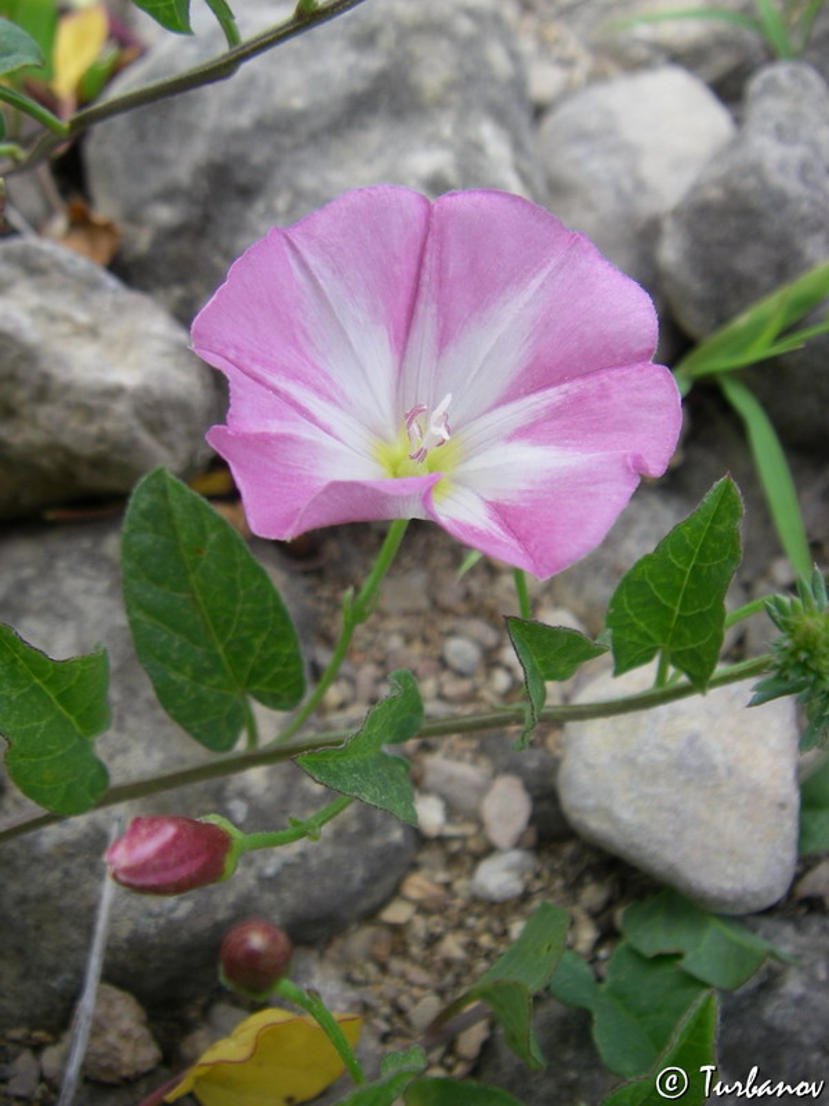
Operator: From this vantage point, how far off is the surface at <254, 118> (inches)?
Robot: approx. 5.6 in
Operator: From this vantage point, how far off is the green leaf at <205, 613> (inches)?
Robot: approx. 4.3 in
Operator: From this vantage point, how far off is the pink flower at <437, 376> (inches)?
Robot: approx. 4.1 in
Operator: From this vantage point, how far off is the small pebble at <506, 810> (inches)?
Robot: approx. 4.9 in
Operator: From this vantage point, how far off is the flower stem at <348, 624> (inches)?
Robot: approx. 4.2 in
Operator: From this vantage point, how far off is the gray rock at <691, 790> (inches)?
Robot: approx. 4.7 in
